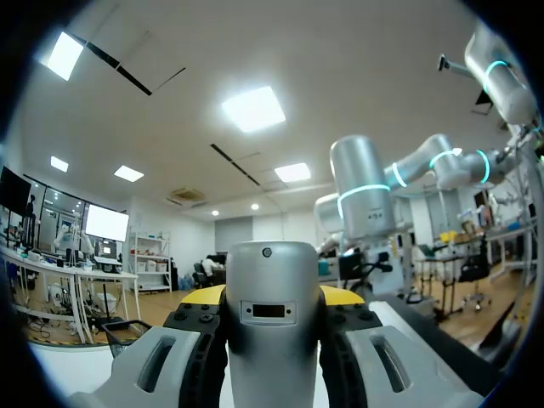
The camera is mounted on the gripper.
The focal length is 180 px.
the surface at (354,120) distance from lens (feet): 6.9
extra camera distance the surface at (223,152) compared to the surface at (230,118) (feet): 2.2
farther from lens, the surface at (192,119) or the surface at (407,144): surface at (407,144)
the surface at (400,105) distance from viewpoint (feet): 5.5
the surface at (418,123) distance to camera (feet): 6.2
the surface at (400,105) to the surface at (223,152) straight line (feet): 9.1
